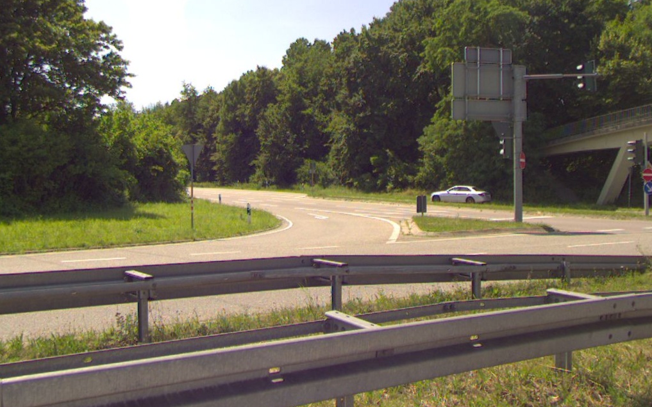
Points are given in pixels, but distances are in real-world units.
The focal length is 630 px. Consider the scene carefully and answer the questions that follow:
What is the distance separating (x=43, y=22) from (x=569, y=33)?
154 ft

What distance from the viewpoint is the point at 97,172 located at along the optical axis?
958 inches

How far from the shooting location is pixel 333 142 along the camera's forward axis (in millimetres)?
72865

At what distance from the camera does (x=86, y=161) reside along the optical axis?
23.4 metres

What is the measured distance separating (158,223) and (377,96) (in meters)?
48.3

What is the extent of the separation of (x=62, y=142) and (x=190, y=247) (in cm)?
1066

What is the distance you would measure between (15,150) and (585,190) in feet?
149

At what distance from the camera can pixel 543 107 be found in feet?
204

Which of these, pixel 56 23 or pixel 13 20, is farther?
pixel 56 23

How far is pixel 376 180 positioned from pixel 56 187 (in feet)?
149

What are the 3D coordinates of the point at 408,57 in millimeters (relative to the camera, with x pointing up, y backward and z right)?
(14809, -67490, 8457)

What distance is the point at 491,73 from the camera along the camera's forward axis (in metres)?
24.4

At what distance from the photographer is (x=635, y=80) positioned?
53.5 metres

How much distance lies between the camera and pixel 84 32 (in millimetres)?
26066

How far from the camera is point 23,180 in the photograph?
21533 mm

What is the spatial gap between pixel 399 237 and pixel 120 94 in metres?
15.2

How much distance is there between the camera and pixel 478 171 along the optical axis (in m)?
54.3

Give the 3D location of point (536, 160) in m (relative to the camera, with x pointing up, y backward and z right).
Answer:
(3.95, -61.36, 19.18)

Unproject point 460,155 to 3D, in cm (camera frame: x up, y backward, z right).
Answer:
(401, -5602, 1131)

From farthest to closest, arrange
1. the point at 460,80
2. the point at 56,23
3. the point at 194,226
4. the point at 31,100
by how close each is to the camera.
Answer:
the point at 31,100 > the point at 56,23 > the point at 460,80 > the point at 194,226

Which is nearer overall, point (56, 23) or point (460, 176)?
point (56, 23)

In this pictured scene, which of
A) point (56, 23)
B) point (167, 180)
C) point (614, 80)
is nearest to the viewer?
point (56, 23)

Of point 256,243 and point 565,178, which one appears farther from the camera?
point 565,178
